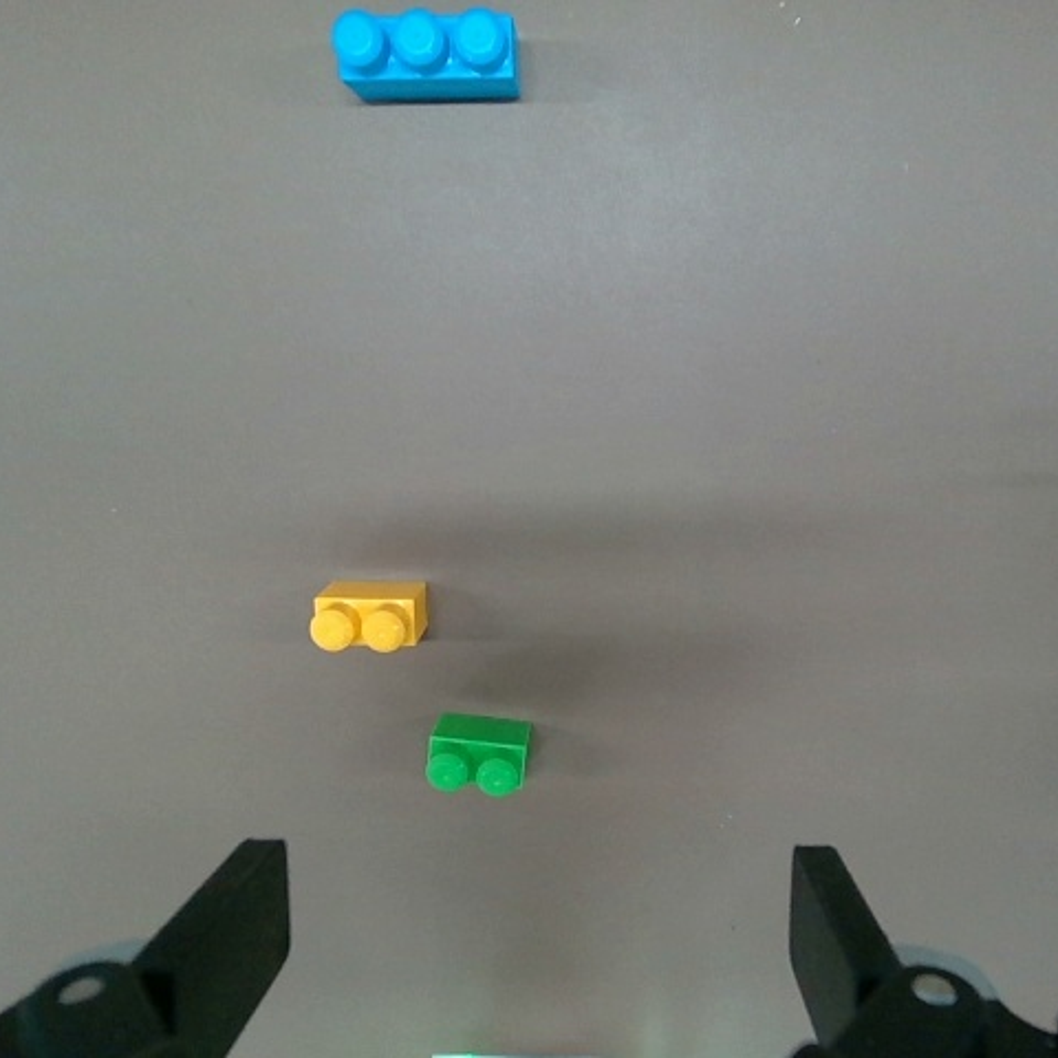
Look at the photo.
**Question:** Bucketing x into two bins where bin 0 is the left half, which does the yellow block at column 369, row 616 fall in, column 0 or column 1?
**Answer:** Column 0.

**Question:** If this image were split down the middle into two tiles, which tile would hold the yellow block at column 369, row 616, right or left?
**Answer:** Left.

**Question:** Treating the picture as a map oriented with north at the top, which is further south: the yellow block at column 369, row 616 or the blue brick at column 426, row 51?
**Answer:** The yellow block.

